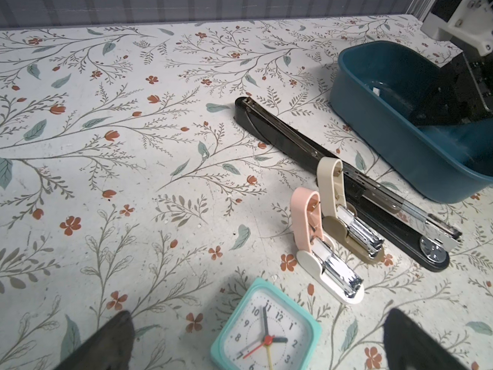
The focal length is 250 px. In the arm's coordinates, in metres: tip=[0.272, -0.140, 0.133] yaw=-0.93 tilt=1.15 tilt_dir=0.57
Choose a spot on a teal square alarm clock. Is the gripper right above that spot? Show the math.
Teal square alarm clock: at (265, 342)
Going straight down, the gripper lands at: (234, 358)
Offset right in the picture: about 0.020 m
Offset up in the picture: about 0.009 m
Picture right, in the arm's axes = (cos(yaw), sin(yaw)) = (cos(-0.93), sin(-0.93)) = (0.598, -0.802)
Picture up, in the arm's axes = (-sin(yaw), cos(yaw)) = (0.802, 0.598)
Move = offset right * picture right + offset up * picture up = 0.020 * (0.598, -0.802) + 0.009 * (0.802, 0.598) = (0.019, -0.011) m
Target = tip + move = (0.272, -0.140) + (0.019, -0.011) = (0.291, -0.151) m
Distance to move = sqrt(0.019^2 + (-0.011)^2) = 0.022 m
Lined up (within 0.02 m)? 0.022 >= 0.02, so no
